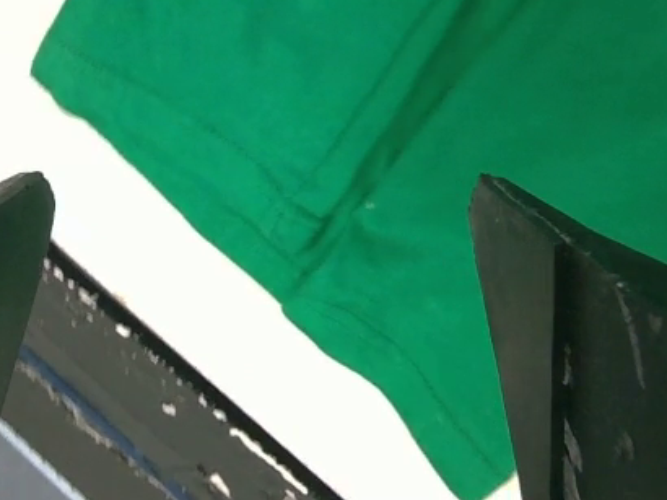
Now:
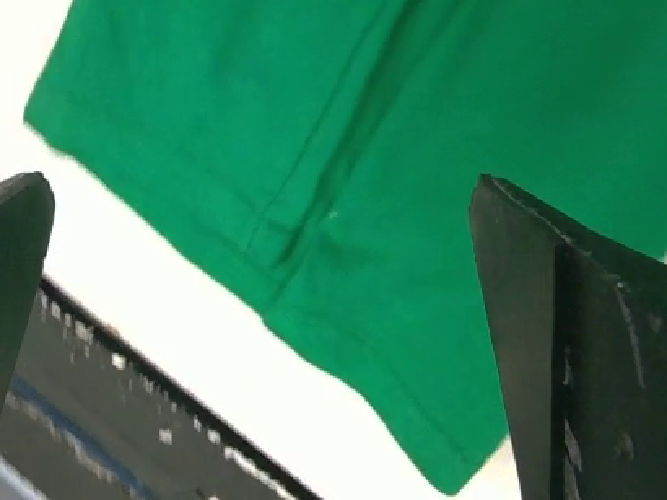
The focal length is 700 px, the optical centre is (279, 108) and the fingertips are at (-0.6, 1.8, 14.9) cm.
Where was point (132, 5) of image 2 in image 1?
out of view
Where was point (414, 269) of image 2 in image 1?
[453, 268]
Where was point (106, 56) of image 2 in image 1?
[126, 12]
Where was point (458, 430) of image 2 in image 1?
[484, 435]
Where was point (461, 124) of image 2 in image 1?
[526, 118]
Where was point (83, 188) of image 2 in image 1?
[94, 151]
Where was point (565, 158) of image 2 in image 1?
[640, 166]
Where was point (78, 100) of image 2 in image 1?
[92, 57]
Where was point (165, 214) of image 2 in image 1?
[181, 187]
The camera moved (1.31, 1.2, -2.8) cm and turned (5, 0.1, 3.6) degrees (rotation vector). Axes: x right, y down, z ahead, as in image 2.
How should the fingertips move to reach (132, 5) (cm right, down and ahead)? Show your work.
Match in image 1: out of view, so can't triangulate
Estimated depth ≈ 28.2 cm
Right of the camera = (x − centre x) × depth / focal length = (132 − 279) × 28.2 / 700 = -5.9 cm
Down from the camera = (y − centre y) × depth / focal length = (5 − 108) × 28.2 / 700 = -4.1 cm
From the fingertips = (right, down, depth) − fingertips = (-5.9, -4.1, 28.2) − (-0.6, 1.8, 14.9) = (-5.3, -5.9, 13.3) cm
Between the fingers? no
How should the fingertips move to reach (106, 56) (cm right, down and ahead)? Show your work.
Match in image 1: (126, 12)
Lens distortion: small
Corrected for the turn = (126, 12) rotated by (-5, -0.1, -3.6) degrees = (122, 83)
Disparity in y = 83 − 56 = 27 px
Pixels from centre = 83 − 108 = -25 px
Depth = (focal length × move down − pixels from centre × move ahead) / disparity = (700 × 1.2 − (-25) × (-2.8)) / 27 = (840 − 70) / 27 = 770 / 27 = 28.5 cm
Right of the camera = (x − centre x) × depth / focal length = (106 − 279) × 28.5 / 700 = -7.0 cm
Down from the camera = (y − centre y) × depth / focal length = (56 − 108) × 28.5 / 700 = -2.1 cm
From the fingertips = (right, down, depth) − fingertips = (-7.0, -2.1, 28.5) − (-0.6, 1.8, 14.9) = (-6.4, -3.9, 13.6) cm
Between the fingers? no
